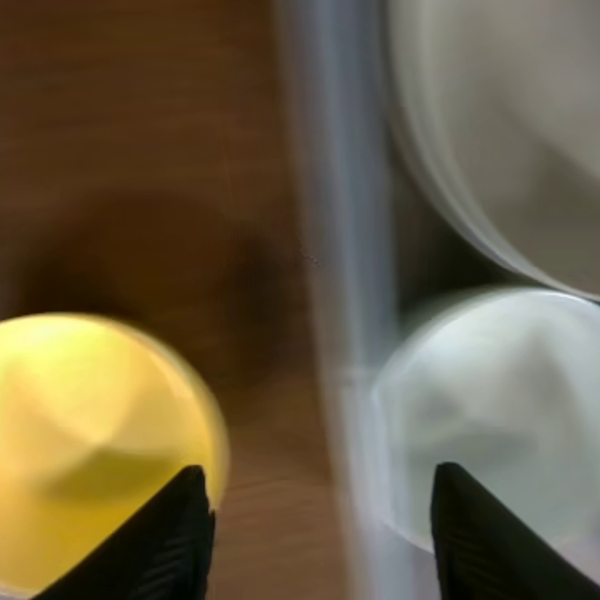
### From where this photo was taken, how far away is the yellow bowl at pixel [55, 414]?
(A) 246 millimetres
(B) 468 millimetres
A

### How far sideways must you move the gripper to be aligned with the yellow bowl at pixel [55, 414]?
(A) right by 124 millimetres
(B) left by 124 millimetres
B

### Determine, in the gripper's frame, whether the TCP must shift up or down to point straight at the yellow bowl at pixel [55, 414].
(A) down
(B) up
A

